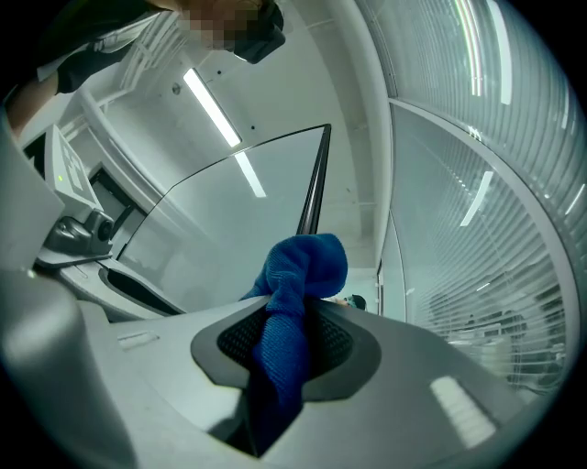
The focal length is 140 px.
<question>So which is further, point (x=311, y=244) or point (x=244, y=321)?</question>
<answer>point (x=311, y=244)</answer>
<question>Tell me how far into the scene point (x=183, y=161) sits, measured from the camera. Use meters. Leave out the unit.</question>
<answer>1.8</answer>
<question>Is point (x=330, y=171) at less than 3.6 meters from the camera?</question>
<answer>Yes</answer>
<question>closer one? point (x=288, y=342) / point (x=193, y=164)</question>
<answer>point (x=288, y=342)</answer>
